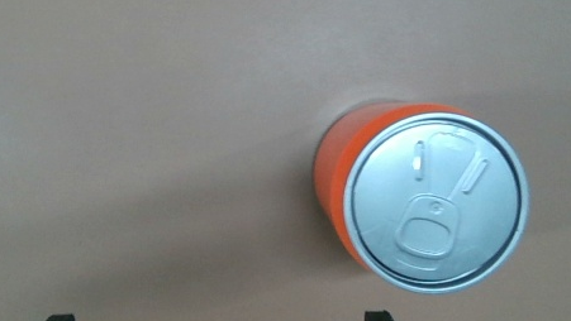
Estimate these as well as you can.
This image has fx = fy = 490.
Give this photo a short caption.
Orange can on a plain surface

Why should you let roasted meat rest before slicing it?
Resting helps the meat keep more of its juices when you cut it.

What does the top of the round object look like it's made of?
Shiny silver metal

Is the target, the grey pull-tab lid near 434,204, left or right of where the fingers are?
right

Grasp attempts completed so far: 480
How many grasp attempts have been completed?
480 attempts

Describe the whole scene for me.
An orange can with a silver pull-tab top sits toward the right on a plain greyish-brown surface, seen from above. A soft shadow stretches to its left, and small dark tips poke in at the bottom edge. The rest of the surface is empty.

